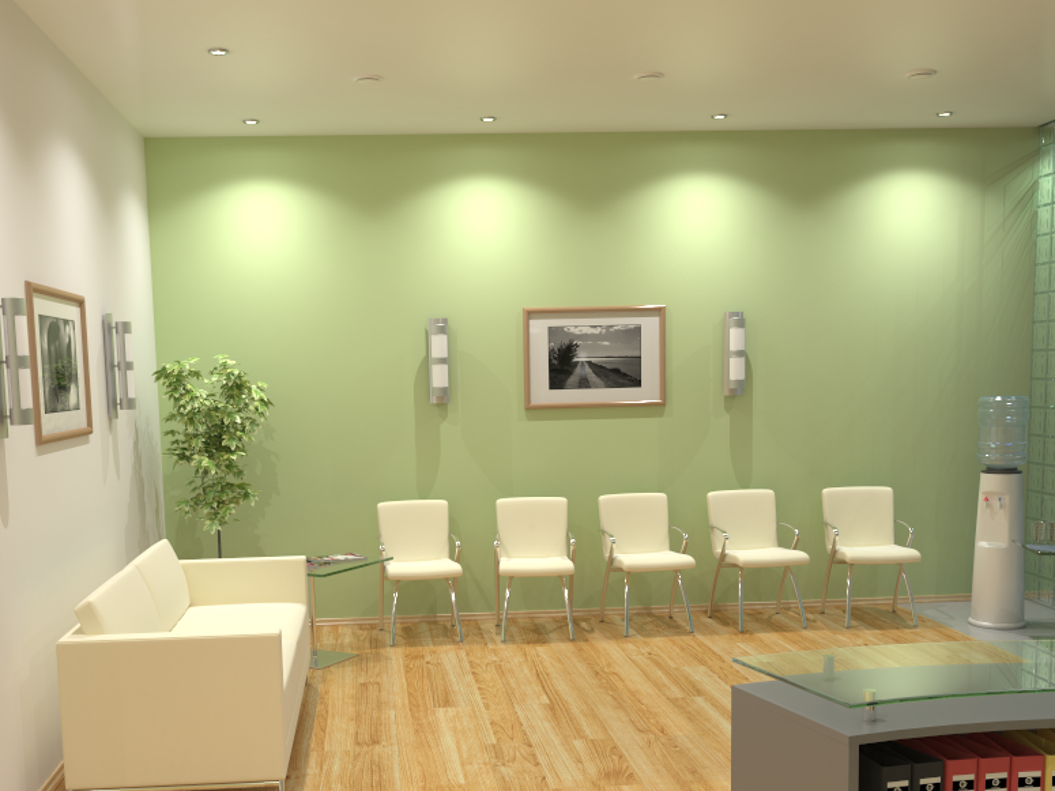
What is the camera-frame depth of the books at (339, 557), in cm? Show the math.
Opposite edges: (306, 561), (364, 556)
Actual span parallel to the image plane ~ 36.6 cm
Span in the image = sqrt((364 - 306)**2 + (561 - 556)**2) = 58 px
Focal length ~ 1210 px
Depth = focal length * actual span / span in the image = 1210 * 36.6 / 58 = 763.6 cm
